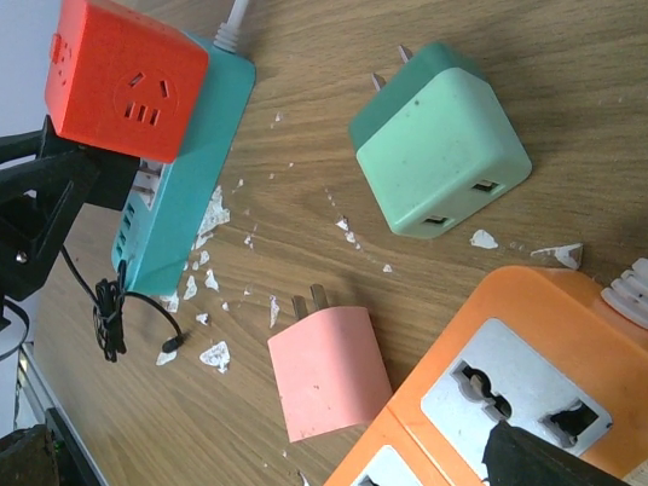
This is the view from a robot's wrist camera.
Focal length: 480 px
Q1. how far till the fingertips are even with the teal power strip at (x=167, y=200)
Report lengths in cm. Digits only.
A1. 19.3

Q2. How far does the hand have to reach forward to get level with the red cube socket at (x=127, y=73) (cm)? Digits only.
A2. 16.1

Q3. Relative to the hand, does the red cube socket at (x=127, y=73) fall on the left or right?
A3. left

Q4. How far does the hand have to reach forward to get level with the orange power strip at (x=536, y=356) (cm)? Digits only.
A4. 1.8

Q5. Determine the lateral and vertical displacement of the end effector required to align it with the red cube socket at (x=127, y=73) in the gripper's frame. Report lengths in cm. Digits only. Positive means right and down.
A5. (-6.3, -6.7)

